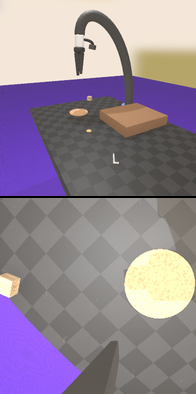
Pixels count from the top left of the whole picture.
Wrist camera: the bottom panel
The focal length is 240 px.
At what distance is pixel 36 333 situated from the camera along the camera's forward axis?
118.8cm

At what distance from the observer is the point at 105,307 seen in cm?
36.7

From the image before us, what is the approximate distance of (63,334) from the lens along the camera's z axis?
1.286ft

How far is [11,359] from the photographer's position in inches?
49.76
